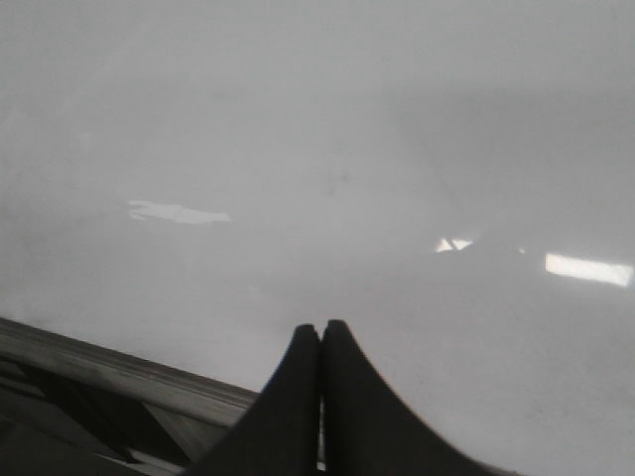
* **Distance (the surface at (515,274), the surface at (188,94)) (cm):** 17.3
* **the surface at (199,60) distance to camera (cm):** 23.9
* **larger camera distance the surface at (205,76) or the surface at (75,265):** surface at (75,265)
* **lens-to-surface at (188,94) distance (cm):** 24.2
